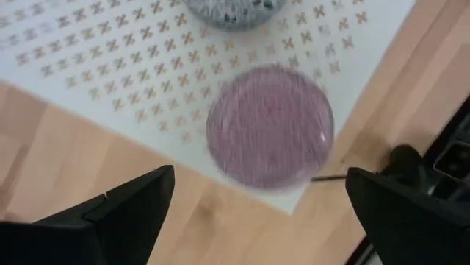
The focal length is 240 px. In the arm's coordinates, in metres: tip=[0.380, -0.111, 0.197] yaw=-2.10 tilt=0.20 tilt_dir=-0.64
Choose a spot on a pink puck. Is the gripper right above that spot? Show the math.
Pink puck: pixel (270, 125)
Going straight down, the gripper lands at: (256, 169)
Gap right in the picture ≈ 0.008 m
Gap up in the picture ≈ 0.022 m
Picture right, in the arm's axes = (cos(yaw), sin(yaw)) = (cos(-2.10), sin(-2.10)) = (-0.505, -0.863)
Picture up, in the arm's axes = (-sin(yaw), cos(yaw)) = (0.863, -0.505)
Move = gap right × picture right + gap up × picture up = 0.008 × (-0.505, -0.863) + 0.022 × (0.863, -0.505) = (0.015, -0.018) m
Target = tip + move = (0.380, -0.111) + (0.015, -0.018) = (0.395, -0.129) m
Length of the move = √(0.015² + (-0.018)²) = 0.023 m
Lined up (within 0.02 m)? 0.023 ≥ 0.02, so no
